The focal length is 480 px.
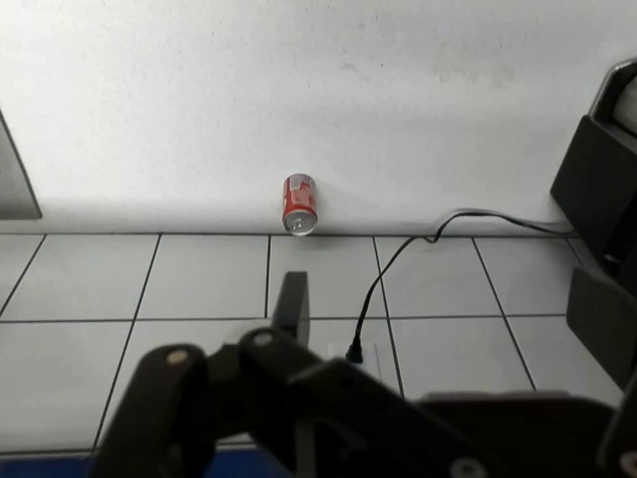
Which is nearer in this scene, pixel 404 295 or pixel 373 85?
pixel 373 85

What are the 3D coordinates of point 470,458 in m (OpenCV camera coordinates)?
(0.022, 0.032, 0.070)

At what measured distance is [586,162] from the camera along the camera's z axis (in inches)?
30.96

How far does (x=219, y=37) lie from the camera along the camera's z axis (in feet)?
2.27

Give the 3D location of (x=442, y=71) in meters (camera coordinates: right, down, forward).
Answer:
(0.192, -0.258, 0.734)

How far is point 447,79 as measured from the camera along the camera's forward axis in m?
0.74

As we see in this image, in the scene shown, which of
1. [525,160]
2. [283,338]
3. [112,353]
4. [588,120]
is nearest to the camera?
[283,338]

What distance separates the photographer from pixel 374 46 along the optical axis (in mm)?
706

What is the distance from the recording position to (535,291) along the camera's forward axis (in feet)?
2.80

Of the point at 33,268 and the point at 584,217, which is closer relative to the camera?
the point at 584,217

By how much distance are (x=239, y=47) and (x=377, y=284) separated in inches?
17.43

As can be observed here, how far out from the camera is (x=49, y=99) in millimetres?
747

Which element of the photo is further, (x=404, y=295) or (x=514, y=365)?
(x=404, y=295)

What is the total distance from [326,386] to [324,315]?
0.71 meters

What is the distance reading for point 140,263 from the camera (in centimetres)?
86.8

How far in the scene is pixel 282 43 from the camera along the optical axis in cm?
69.9

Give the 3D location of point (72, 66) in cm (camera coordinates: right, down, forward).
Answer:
(-35.2, -24.7, 71.5)

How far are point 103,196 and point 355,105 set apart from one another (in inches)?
18.28

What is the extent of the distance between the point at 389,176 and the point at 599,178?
0.34 meters

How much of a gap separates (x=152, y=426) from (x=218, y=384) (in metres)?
0.02

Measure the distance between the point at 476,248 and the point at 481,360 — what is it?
26.7 cm

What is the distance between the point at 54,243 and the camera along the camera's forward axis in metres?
0.90

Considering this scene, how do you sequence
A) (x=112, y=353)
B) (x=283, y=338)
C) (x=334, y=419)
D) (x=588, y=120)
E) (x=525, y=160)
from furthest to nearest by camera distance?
1. (x=525, y=160)
2. (x=588, y=120)
3. (x=112, y=353)
4. (x=283, y=338)
5. (x=334, y=419)
